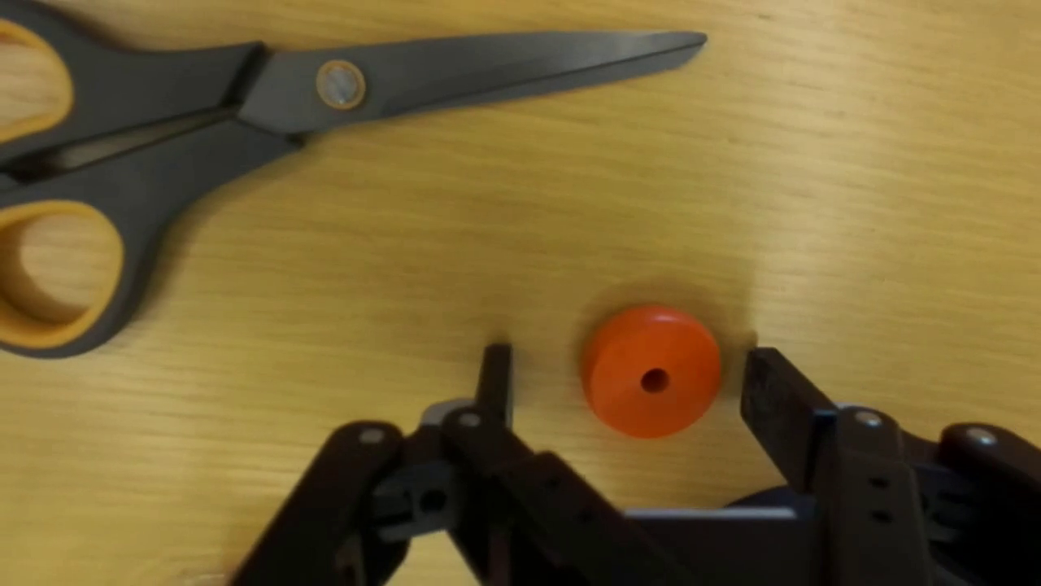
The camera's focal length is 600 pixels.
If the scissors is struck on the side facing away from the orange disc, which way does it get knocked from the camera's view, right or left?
Right.
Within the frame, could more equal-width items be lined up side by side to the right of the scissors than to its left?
Yes.
